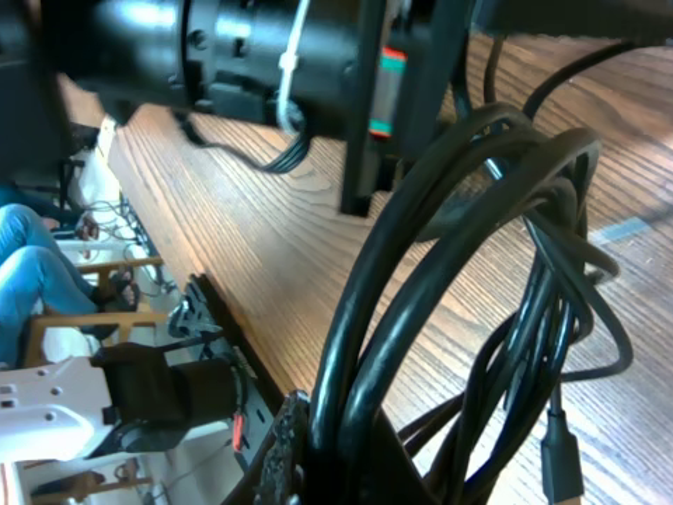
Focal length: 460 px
### Is the surface at (254, 435) more distant from the camera than 1000 millimetres?
Nope

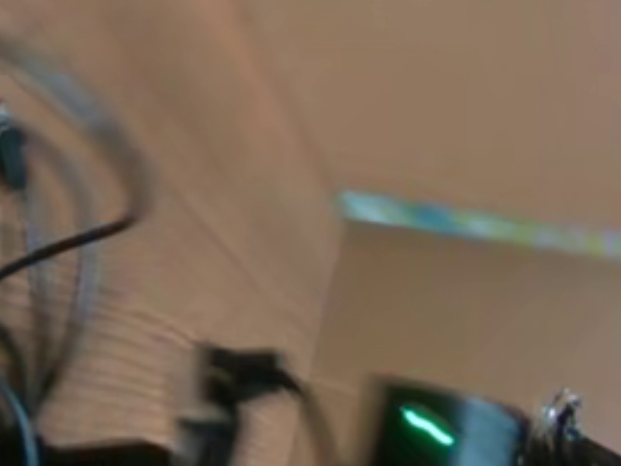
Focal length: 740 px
### Is the surface at (492, 19) more distant from the camera than 1000 millimetres?
Nope

